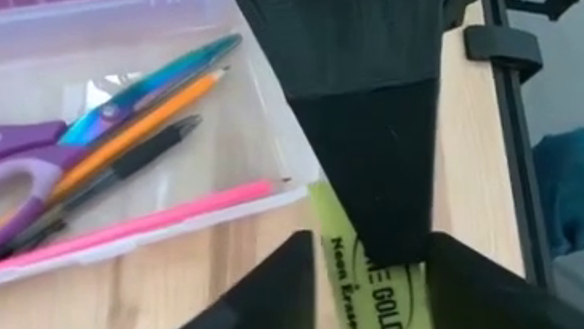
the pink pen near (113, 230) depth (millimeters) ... 252
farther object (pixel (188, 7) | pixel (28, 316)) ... pixel (188, 7)
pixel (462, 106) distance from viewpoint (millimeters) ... 317
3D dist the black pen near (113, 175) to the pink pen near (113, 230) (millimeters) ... 27
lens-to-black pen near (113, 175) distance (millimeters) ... 260
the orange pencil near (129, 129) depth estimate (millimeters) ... 268
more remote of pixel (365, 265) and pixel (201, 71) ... pixel (201, 71)
